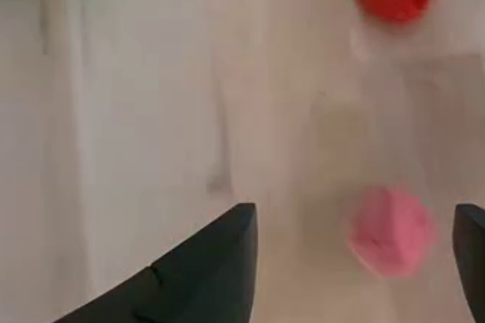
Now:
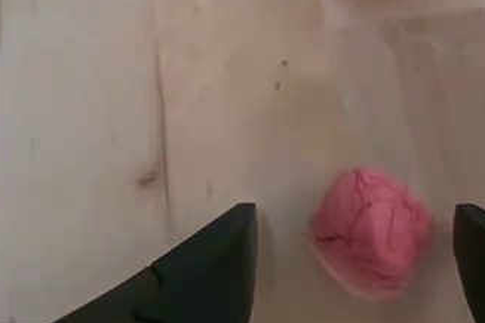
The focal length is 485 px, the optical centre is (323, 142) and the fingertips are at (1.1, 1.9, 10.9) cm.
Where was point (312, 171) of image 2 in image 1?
[343, 181]
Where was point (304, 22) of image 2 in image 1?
[338, 60]
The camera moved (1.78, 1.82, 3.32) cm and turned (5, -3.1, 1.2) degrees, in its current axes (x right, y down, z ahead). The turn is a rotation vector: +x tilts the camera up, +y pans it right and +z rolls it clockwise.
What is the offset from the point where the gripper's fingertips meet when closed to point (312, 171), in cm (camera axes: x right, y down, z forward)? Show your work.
Match in image 1: (343, 181)
Lens distortion: small
With the camera's turn undone = (343, 181) rotated by (-5, 3.1, -1.2) degrees = (371, 224)
Shift in x = 371 - 312 = 59 px
Pixels from centre = 371 - 323 = 48 px
Depth = (focal length × move right - pixels from centre × move ahead) / shift = (485 × 1.78 - 48 × 3.32) / 59 = (863.3 - 159.36) / 59 = 703.94 / 59 = 11.9 cm
Right of the camera = (x - centre x) × depth / focal length = (312 - 323) × 11.9 / 485 = -0.3 cm
Down from the camera = (y - centre y) × depth / focal length = (171 - 142) × 11.9 / 485 = 0.7 cm
Offset = (right, down, depth) - fingertips = (-0.3, 0.7, 11.9) - (1.1, 1.9, 10.9) = (-1.4, -1.2, 1.0) cm
Between the fingers? maybe
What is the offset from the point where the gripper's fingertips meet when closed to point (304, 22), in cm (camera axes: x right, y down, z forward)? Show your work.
Match in image 1: (338, 60)
Lens distortion: small
With the camera's turn undone = (338, 60) rotated by (-5, 3.1, -1.2) degrees = (363, 102)
Shift in y = 102 - 22 = 80 px
Pixels from centre = 102 - 142 = -40 px
Depth = (focal length × move down - pixels from centre × move ahead) / shift = (485 × 1.82 - (-40) × 3.32) / 80 = (882.7 - (-132.8)) / 80 = 1015.5 / 80 = 12.7 cm
Right of the camera = (x - centre x) × depth / focal length = (304 - 323) × 12.7 / 485 = -0.5 cm
Down from the camera = (y - centre y) × depth / focal length = (22 - 142) × 12.7 / 485 = -3.1 cm
Offset = (right, down, depth) - fingertips = (-0.5, -3.1, 12.7) - (1.1, 1.9, 10.9) = (-1.6, -5.0, 1.8) cm
Between the fingers? no
